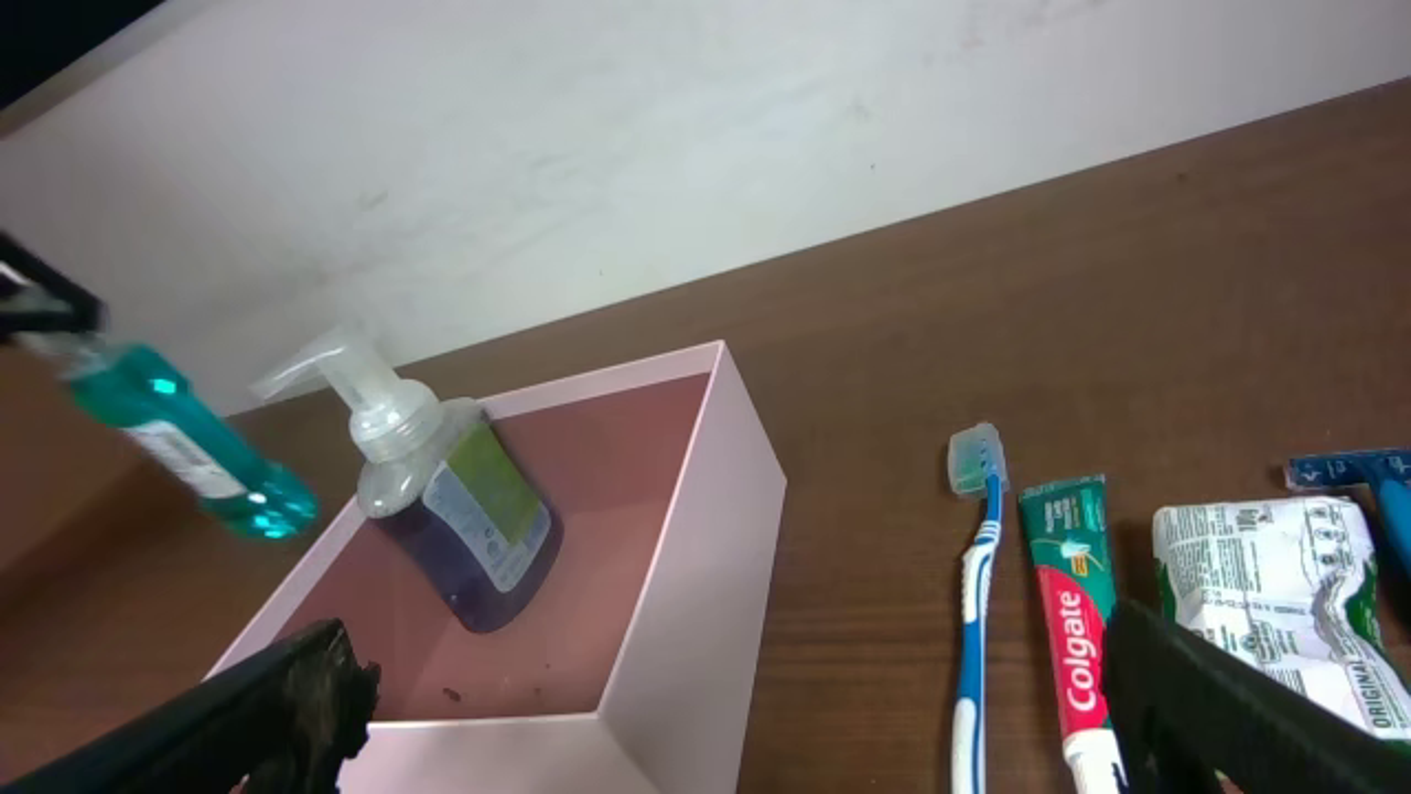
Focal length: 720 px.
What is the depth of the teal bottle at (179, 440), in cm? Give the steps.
True span ≈ 3.8 cm
Endpoints: (162, 462), (207, 408)
Span in pixels = √((207 − 162)² + (462 − 408)²) = 70 px
Distance from the camera = focal length × true span / span in pixels = 720 × 3.8 / 70 = 39.1 cm
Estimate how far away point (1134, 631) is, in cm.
8.3
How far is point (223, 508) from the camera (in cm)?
41.6
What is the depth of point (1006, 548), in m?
0.29
